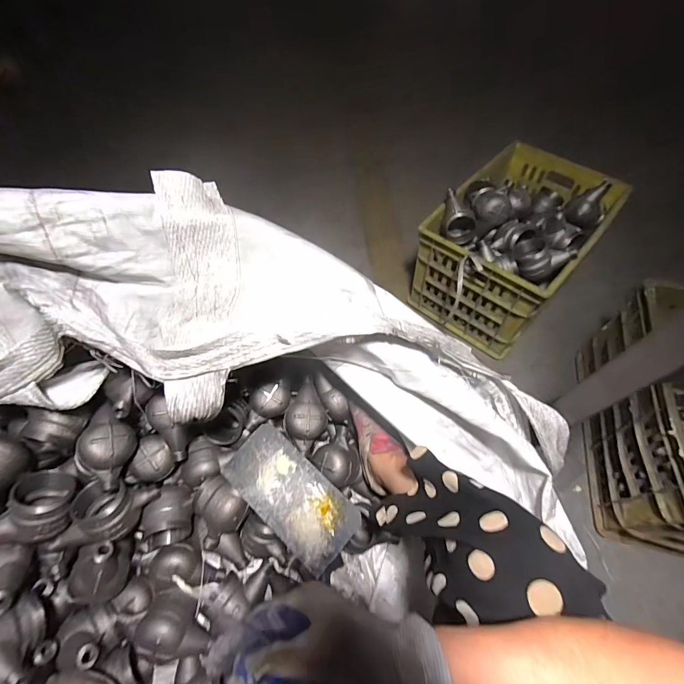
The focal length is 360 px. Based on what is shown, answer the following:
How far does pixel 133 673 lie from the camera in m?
0.579

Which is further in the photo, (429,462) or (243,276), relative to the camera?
(243,276)

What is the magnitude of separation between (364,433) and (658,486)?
555 millimetres

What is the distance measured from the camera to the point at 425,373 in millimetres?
567

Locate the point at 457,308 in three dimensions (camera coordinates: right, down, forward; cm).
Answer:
(32.6, -9.6, 101.9)

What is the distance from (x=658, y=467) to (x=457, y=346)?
473mm

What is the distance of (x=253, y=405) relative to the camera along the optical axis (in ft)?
2.331

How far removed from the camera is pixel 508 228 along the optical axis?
0.913 meters

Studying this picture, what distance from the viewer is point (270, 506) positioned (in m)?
0.604

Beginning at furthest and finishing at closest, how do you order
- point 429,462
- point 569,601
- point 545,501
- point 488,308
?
1. point 488,308
2. point 545,501
3. point 429,462
4. point 569,601

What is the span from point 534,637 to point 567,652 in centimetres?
1.9

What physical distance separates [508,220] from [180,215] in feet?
2.513

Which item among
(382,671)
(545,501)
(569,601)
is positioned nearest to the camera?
(382,671)

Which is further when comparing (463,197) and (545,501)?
(463,197)

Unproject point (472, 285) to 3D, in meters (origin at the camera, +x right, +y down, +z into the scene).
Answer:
(0.333, -0.146, 0.923)

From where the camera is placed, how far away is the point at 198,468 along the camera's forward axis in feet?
2.180

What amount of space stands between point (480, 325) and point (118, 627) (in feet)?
3.243

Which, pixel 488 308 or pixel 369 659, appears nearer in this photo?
pixel 369 659

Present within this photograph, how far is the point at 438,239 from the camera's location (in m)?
0.892

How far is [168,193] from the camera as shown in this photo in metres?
0.507

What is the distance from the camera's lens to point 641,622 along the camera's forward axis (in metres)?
0.730

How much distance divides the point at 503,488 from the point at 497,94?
7.371ft

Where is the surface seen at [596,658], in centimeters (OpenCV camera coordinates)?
(16.7, 20.8, 23.6)
